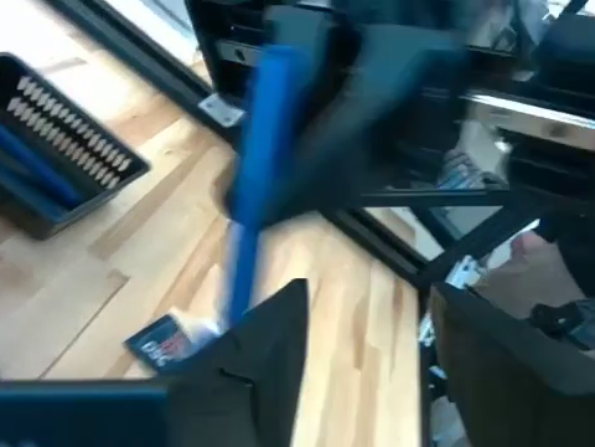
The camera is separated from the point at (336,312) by 51 centimeters.
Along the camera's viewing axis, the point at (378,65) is 13 centimeters out.
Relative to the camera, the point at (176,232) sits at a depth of 43 centimeters.
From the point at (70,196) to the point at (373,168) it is 32 centimeters.
